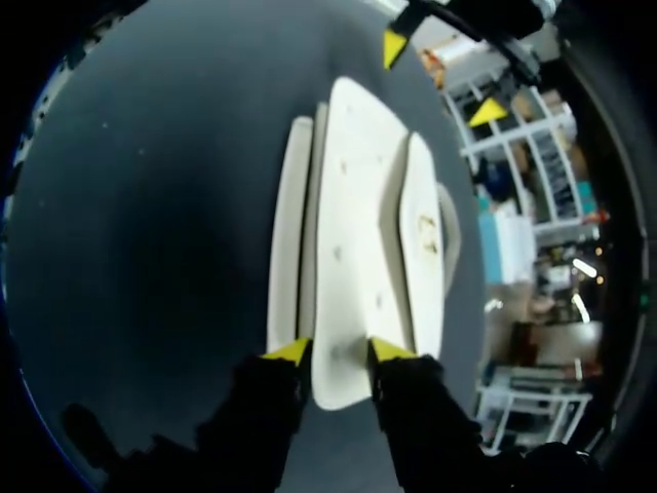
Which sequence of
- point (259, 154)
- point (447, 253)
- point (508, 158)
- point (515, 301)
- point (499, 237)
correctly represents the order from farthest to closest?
point (515, 301)
point (508, 158)
point (499, 237)
point (447, 253)
point (259, 154)

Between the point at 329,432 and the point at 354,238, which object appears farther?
the point at 329,432

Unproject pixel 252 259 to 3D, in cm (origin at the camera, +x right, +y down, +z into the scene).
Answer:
(-5.6, 0.2, 13.3)

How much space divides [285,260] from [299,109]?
0.456 feet

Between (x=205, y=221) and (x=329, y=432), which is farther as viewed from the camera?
(x=329, y=432)

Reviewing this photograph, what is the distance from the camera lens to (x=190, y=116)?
10.9cm

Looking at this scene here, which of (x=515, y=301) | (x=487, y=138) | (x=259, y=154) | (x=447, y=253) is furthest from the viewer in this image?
(x=515, y=301)

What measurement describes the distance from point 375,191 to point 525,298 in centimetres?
431.1

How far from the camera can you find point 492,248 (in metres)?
1.332

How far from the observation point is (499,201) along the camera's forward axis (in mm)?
2267

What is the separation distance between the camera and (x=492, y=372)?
2.306 m

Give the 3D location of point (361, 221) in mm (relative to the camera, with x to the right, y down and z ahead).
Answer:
(12, -19, 118)

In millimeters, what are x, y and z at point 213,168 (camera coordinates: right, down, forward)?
(-85, -59, 121)

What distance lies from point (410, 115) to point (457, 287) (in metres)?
0.275

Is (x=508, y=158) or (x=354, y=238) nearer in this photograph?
(x=354, y=238)

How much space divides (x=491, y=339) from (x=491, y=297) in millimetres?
688

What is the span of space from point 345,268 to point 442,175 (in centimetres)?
29.0

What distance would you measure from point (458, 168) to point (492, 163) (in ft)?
9.656

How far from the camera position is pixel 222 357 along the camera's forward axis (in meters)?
0.113

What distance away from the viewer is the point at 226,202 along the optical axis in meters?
0.126

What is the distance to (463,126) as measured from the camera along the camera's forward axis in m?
2.383

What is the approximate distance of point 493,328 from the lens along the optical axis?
8.845 feet

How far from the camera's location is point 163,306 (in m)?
0.096
